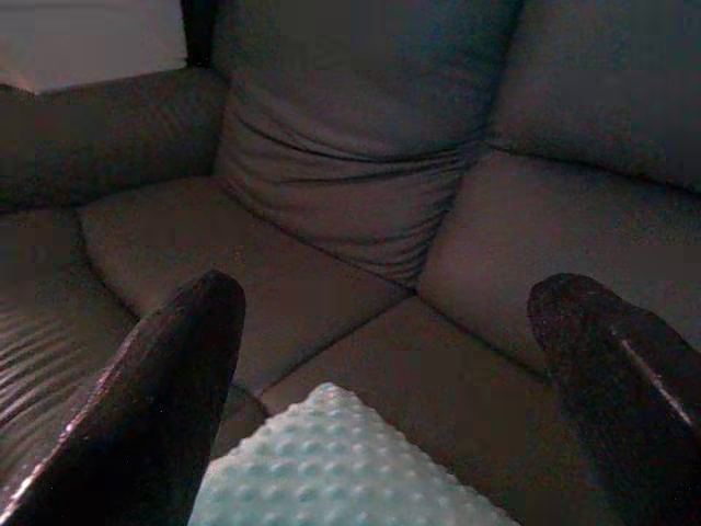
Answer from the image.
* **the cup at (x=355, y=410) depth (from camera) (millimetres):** no cup in this image
